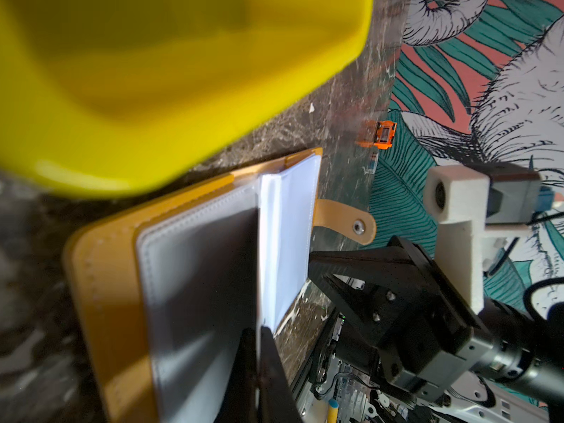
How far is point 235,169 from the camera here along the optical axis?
97mm

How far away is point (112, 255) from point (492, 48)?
0.751 m

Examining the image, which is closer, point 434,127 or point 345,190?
point 345,190

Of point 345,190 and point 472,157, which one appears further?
point 472,157

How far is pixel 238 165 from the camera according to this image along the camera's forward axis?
9.9cm

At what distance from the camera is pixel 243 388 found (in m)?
0.065

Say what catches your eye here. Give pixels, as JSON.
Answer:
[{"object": "yellow tray", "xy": [108, 92]}]

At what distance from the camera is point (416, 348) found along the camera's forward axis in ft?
0.579

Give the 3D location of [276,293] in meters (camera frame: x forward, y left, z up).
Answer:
(0.147, 0.004, -0.046)

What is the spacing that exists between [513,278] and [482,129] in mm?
307

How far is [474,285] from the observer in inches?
6.62

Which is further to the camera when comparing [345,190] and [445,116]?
[445,116]

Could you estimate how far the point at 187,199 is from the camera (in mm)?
69

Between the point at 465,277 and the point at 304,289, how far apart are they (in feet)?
0.391

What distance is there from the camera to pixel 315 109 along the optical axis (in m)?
0.164

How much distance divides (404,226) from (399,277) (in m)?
0.521

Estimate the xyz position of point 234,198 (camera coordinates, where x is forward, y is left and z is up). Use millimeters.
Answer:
(88, 18, 5)

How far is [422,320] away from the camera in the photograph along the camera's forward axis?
179 millimetres
